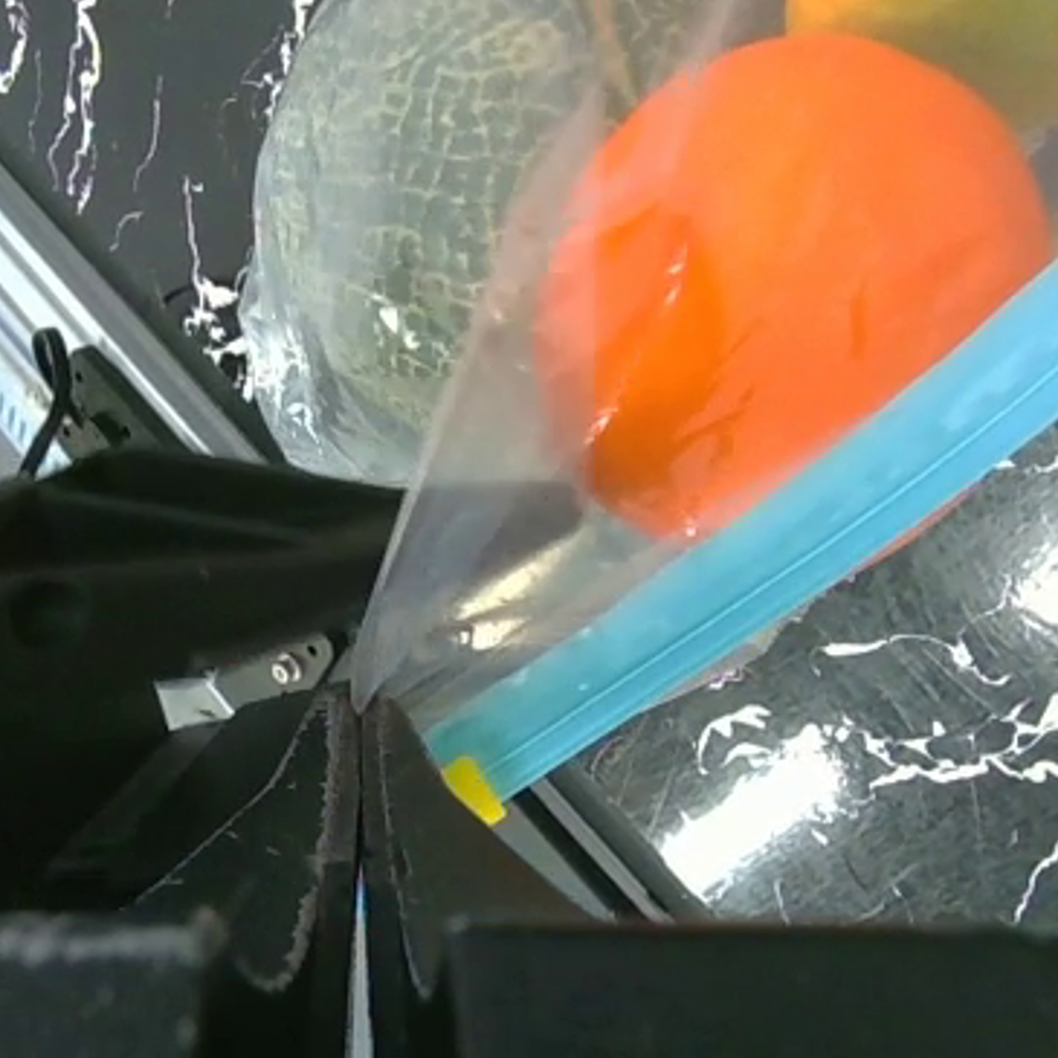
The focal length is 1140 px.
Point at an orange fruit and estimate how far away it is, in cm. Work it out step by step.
Pixel: (810, 215)
Edges: (551, 420), (967, 91)
Size in the image = sqrt((967 - 551)**2 + (420 - 91)**2) = 530 px
Real size ~ 6.7 cm
Distance = focal length * real size / size in the image = 1140 * 6.7 / 530 = 14.4 cm
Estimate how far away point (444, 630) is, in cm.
15.1
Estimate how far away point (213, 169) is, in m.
0.443
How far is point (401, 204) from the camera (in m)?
0.178
